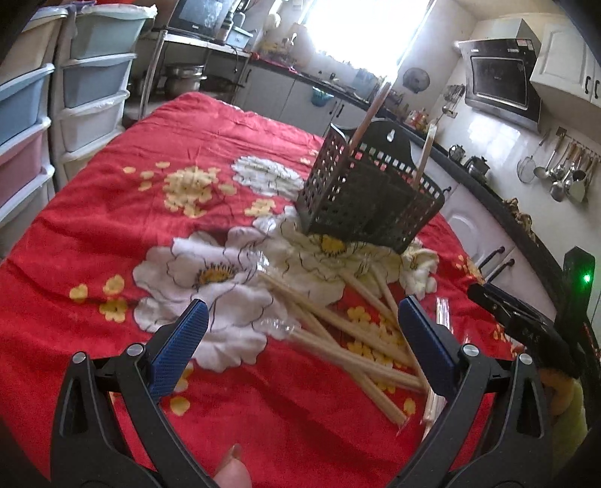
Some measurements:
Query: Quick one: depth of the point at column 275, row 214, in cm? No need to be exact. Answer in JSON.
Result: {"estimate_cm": 27}
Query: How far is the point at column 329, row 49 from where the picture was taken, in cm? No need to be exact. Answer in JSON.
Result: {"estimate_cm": 174}
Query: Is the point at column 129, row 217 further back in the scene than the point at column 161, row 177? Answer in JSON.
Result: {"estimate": false}
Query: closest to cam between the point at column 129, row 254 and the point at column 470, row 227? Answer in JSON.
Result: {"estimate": "point at column 129, row 254"}
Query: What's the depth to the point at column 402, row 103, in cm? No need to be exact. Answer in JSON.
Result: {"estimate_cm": 189}
